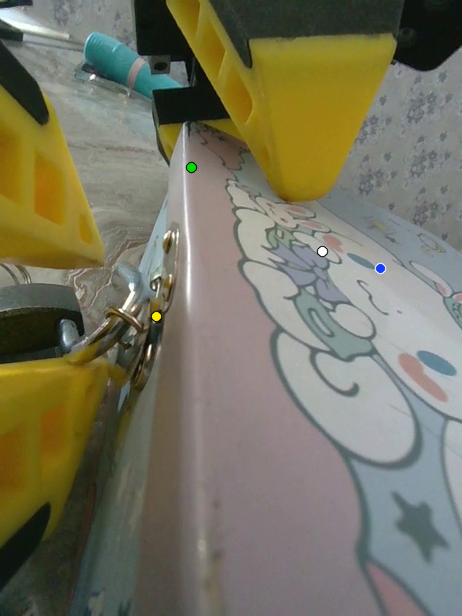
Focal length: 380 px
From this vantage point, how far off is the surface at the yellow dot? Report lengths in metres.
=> Approximately 0.07 m
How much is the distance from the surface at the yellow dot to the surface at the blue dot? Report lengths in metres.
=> Approximately 0.06 m
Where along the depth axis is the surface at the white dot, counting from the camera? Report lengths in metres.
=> Approximately 0.08 m
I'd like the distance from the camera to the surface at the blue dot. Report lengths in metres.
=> Approximately 0.09 m
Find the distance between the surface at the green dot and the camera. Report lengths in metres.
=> Approximately 0.09 m
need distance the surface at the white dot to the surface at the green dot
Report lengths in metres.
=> Approximately 0.04 m
